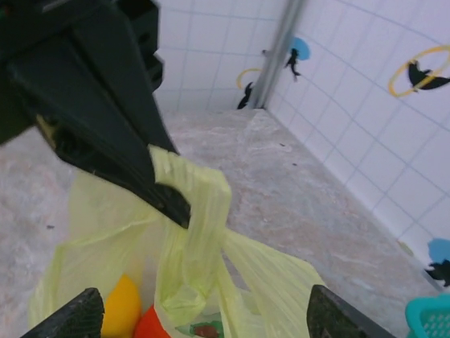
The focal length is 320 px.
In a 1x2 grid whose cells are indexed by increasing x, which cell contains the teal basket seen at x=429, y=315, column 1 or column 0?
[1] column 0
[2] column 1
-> [2]
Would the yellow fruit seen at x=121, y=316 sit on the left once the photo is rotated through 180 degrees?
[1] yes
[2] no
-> [2]
